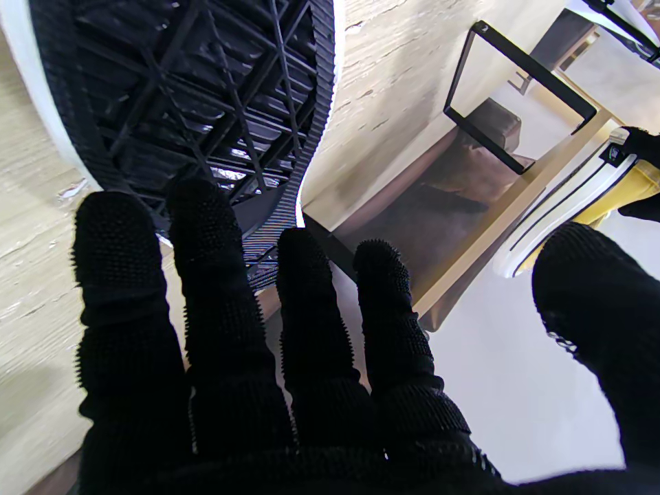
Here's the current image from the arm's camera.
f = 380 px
(1) How do point (72, 298) and point (598, 67) compare, which is closer to the camera?
A) point (72, 298) B) point (598, 67)
Solution: A) point (72, 298)
(2) Tell me the distance from the viewpoint to point (152, 290).
A) 2.8 cm B) 7.9 cm C) 4.7 cm D) 13.2 cm
Solution: B) 7.9 cm
(3) Estimate the camera's range to point (256, 113).
A) 7.7 cm B) 11.5 cm
Solution: B) 11.5 cm
